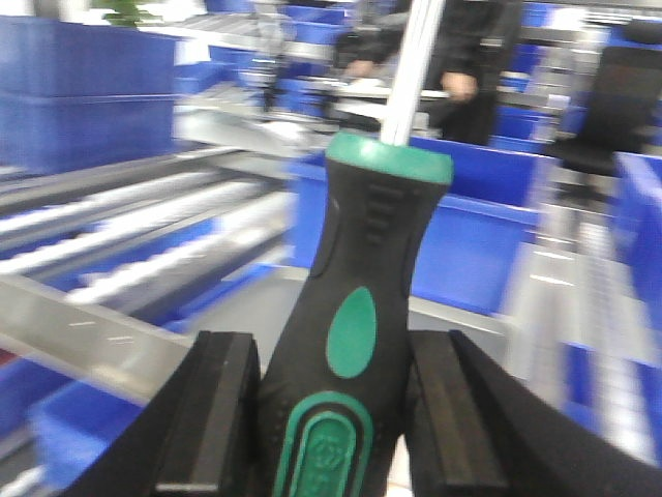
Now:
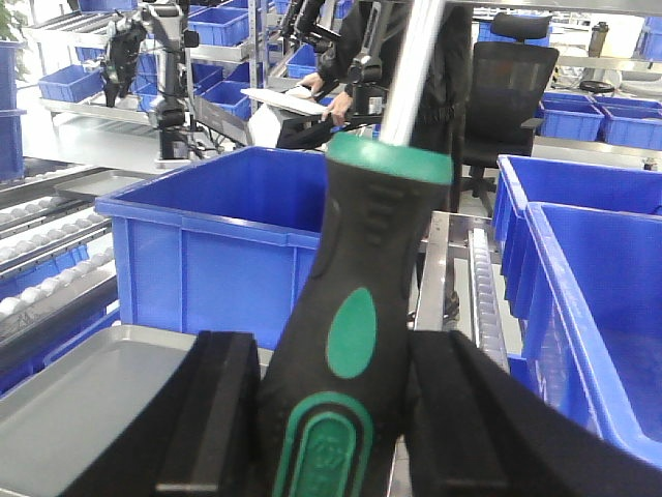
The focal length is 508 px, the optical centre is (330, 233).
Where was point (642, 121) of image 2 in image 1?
out of view
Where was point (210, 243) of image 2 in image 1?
hidden
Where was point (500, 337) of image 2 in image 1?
[622, 316]
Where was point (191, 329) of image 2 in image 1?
hidden
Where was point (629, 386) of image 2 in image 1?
out of view
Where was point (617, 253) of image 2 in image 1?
out of view
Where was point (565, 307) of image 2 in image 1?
out of view
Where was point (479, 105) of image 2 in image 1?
[591, 110]
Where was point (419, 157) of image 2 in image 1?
on the gripper
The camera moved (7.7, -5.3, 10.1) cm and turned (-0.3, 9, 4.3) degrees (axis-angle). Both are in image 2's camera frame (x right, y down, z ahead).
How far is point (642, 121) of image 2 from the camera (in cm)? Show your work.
Same point in image 1: out of view, so can't triangulate
Depth by eye ≈ 307.1 cm
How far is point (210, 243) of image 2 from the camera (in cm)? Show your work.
Same point in image 1: hidden, so can't triangulate
Depth by eye ≈ 57.5 cm
